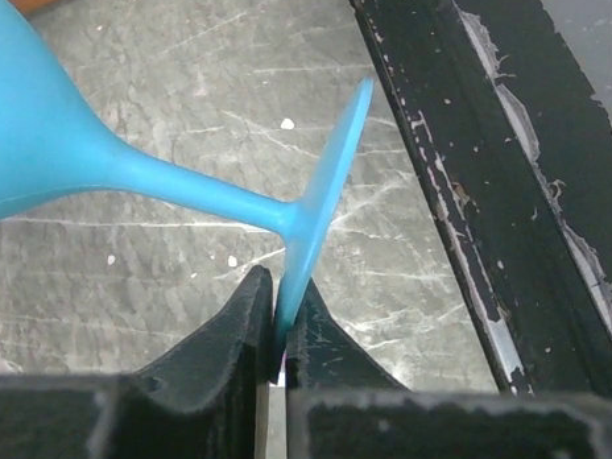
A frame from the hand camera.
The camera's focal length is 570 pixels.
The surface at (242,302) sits twelve centimetres from the camera.
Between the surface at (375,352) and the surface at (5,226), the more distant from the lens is the surface at (5,226).
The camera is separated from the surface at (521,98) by thirty-six centimetres.
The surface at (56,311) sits forty-one centimetres from the camera.
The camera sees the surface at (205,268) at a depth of thirty-nine centimetres.
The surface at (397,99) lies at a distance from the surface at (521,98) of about eight centimetres.
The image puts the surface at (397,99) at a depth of thirty-nine centimetres.
